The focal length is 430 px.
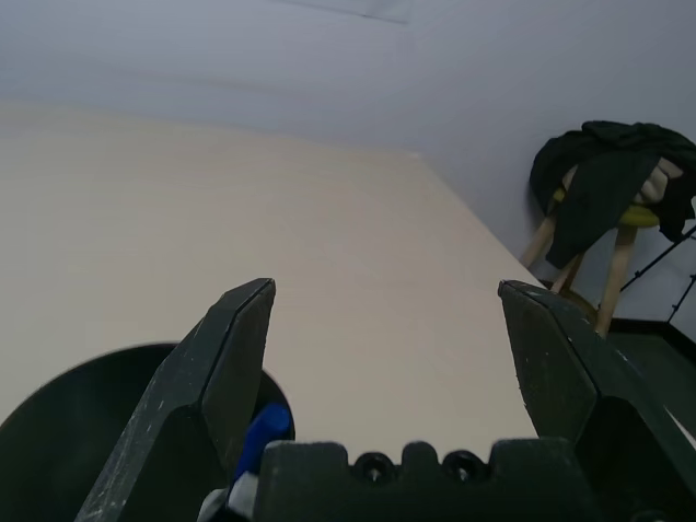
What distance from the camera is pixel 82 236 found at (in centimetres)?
43.1

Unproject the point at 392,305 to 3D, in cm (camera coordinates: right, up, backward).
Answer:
(4.4, -4.3, -41.9)

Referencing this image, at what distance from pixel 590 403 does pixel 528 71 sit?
1469 millimetres

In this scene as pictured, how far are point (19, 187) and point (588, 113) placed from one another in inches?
60.64

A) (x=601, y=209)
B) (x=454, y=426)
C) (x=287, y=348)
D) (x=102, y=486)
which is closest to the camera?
(x=102, y=486)

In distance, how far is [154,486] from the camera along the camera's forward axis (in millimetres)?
66

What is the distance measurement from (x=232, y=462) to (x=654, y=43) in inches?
66.98

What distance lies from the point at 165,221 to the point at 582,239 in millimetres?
1141

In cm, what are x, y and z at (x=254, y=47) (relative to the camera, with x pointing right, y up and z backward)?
(-26.1, 60.1, -119.5)

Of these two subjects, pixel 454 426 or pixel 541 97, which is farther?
pixel 541 97

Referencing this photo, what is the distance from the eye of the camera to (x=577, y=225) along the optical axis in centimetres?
122.5

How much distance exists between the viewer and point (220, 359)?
8.6 centimetres

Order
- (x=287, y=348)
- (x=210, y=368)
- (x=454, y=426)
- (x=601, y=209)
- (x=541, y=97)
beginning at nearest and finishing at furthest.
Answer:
(x=210, y=368) < (x=454, y=426) < (x=287, y=348) < (x=601, y=209) < (x=541, y=97)

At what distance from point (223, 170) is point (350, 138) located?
76.6 centimetres

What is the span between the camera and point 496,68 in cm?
130.0

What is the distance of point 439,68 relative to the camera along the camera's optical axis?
1284 millimetres

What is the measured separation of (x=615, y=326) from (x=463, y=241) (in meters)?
1.743

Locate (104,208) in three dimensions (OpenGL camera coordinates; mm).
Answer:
(-283, 61, -493)

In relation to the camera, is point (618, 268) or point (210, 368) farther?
point (618, 268)

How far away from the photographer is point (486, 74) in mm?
1308

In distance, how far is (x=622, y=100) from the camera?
54.74 inches

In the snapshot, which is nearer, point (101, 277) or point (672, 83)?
point (101, 277)

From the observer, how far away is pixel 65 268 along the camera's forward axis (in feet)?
1.244
